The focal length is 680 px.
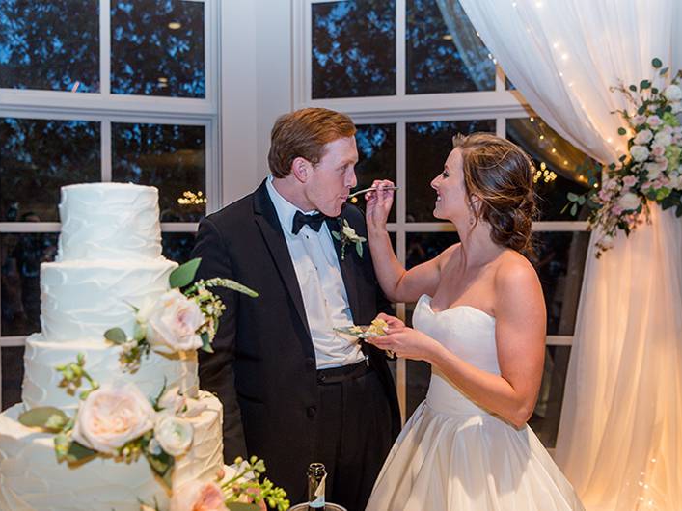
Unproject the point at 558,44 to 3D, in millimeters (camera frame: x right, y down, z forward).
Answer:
(879, -854, 2743)

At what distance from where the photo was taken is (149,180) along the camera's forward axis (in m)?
3.20

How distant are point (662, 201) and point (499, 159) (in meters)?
1.05

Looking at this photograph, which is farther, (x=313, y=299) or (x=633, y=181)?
(x=633, y=181)

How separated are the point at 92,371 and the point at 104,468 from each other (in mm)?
161

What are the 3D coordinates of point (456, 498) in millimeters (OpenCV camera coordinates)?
(298, 628, 1743)

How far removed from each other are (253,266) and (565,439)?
1584 millimetres

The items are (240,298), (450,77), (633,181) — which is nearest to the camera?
(240,298)

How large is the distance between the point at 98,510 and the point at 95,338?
0.28 meters

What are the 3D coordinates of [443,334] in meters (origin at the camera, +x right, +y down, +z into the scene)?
(0.29, 0.22, 1.91)

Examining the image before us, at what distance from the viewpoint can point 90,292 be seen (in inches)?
46.5

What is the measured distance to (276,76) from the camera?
3.15 metres

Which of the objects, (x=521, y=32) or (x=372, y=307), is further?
(x=521, y=32)

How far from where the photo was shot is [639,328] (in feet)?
8.70

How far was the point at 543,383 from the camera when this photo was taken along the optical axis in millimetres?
3067

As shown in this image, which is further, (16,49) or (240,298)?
(16,49)

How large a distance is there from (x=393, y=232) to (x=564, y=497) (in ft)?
5.23

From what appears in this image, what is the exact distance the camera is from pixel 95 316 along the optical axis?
118 cm

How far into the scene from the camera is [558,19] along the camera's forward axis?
274cm

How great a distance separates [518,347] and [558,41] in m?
1.55

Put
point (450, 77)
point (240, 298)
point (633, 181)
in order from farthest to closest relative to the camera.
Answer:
point (450, 77), point (633, 181), point (240, 298)

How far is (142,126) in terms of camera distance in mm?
3177

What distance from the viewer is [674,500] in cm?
254
